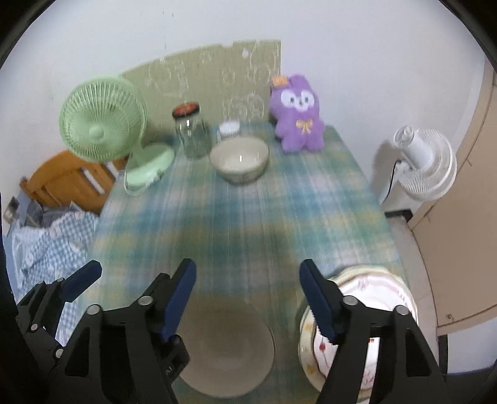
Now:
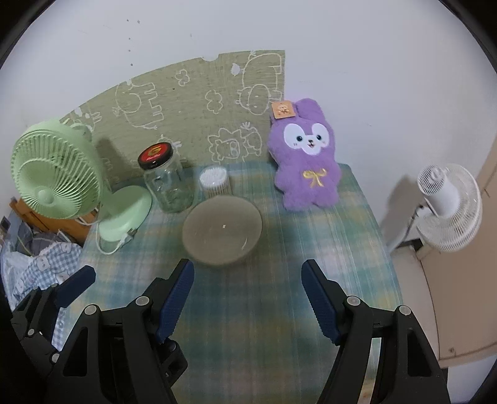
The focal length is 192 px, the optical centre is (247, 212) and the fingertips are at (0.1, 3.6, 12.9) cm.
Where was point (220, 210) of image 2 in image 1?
[237, 143]
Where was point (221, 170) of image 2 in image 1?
[235, 122]
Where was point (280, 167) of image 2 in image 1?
[278, 121]
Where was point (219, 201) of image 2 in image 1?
[235, 139]
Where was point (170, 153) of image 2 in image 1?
[197, 108]
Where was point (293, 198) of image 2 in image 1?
[289, 142]
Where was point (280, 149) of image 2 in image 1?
[278, 107]
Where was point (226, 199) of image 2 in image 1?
[241, 138]
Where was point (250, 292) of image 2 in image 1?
[261, 200]
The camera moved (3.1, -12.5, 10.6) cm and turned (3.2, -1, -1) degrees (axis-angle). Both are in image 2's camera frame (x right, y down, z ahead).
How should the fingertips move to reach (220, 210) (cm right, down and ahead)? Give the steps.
Same point in image 1: (237, 143)
Lens distortion: too large to triangulate
Depth: about 32.1 cm
Right of the camera: about -4.5 cm
Down from the camera: about -0.5 cm
From the fingertips = (right, down, depth) - fingertips = (-4.5, -0.5, 32.1) - (0.1, 3.6, 12.9) = (-4.6, -4.1, 19.2) cm
Between the fingers? no
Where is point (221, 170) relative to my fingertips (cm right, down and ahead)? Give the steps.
Same point in image 1: (235, 122)
Lens distortion: too large to triangulate
Depth: about 36.1 cm
Right of the camera: about -4.8 cm
Down from the camera: about -8.2 cm
From the fingertips = (right, down, depth) - fingertips = (-4.8, -8.2, 36.1) - (0.1, 3.6, 12.9) = (-4.9, -11.8, 23.2) cm
Between the fingers? no
